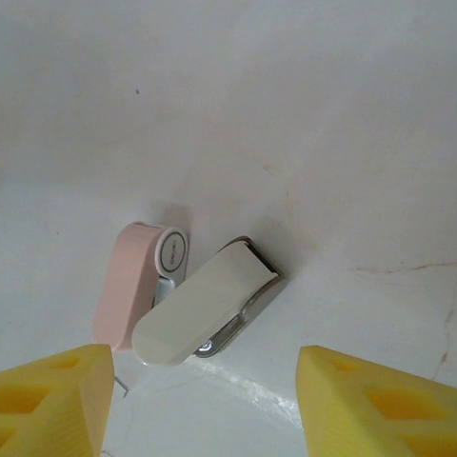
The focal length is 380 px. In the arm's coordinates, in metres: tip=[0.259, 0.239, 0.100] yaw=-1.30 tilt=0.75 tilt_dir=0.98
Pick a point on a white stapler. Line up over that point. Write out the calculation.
White stapler: at (202, 305)
Spot straight below the gripper: (304, 317)
Gap right in the picture ~ -0.030 m
Gap up in the picture ~ 0.007 m
Picture right, in the arm's axes = (cos(yaw), sin(yaw)) = (cos(-1.30), sin(-1.30)) = (0.267, -0.964)
Picture up, in the arm's axes = (-sin(yaw), cos(yaw)) = (0.964, 0.267)
Move = gap right * picture right + gap up * picture up = -0.030 * (0.267, -0.964) + 0.007 * (0.964, 0.267) = (-0.001, 0.031) m
Goal = tip + move = (0.259, 0.239) + (-0.001, 0.031) = (0.258, 0.270) m
Length of the move = sqrt((-0.001)**2 + 0.031**2) = 0.031 m
Lined up already (within 0.02 m)? 0.031 >= 0.02, so no
